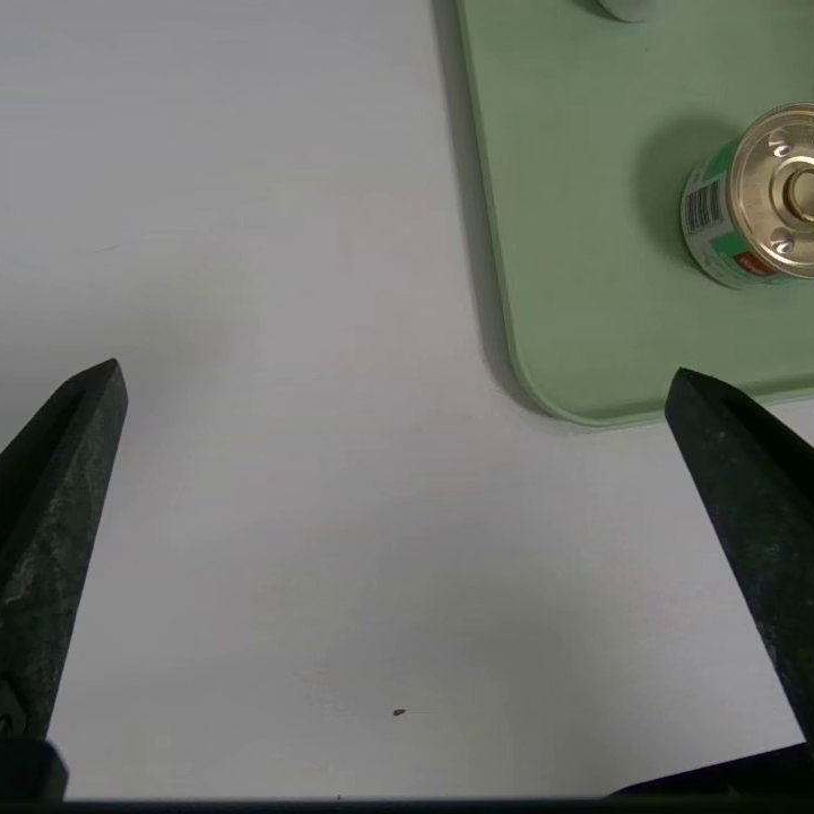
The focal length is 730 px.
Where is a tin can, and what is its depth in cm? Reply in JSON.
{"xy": [786, 196], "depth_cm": 26.8}
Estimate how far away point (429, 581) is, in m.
0.278
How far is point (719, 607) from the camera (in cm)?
29.5
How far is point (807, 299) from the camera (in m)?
0.306
